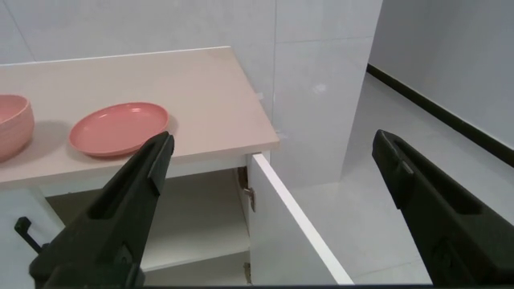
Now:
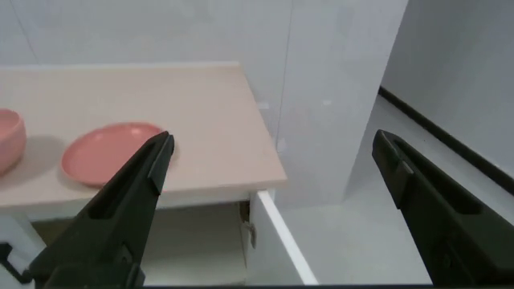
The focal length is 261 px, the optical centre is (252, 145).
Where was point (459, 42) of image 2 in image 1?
[446, 18]
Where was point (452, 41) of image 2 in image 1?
[439, 17]
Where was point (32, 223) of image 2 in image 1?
[46, 198]
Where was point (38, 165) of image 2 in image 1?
[47, 144]
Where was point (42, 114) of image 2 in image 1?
[46, 102]
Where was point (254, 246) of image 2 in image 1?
[254, 211]
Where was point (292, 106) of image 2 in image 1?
[285, 88]
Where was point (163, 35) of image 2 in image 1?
[155, 24]
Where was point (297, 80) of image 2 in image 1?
[288, 62]
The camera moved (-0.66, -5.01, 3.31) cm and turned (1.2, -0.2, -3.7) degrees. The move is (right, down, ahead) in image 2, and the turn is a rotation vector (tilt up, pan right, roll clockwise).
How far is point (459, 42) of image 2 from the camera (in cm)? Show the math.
Match in image 1: (446, 18)
Lens distortion: too large to triangulate
Estimated depth: about 148.2 cm
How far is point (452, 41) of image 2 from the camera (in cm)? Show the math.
Match in image 1: (439, 17)
Lens distortion: too large to triangulate
Estimated depth: about 152.1 cm
